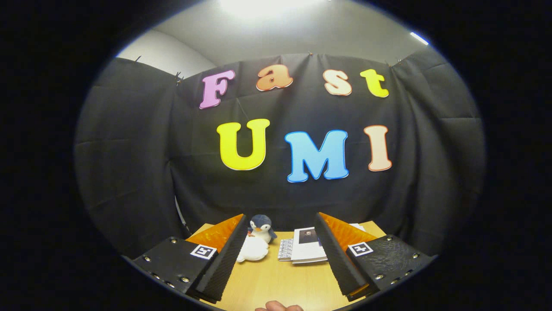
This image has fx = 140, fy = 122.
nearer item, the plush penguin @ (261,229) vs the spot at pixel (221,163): plush penguin @ (261,229)
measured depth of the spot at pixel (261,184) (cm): 80
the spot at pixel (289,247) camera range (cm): 55
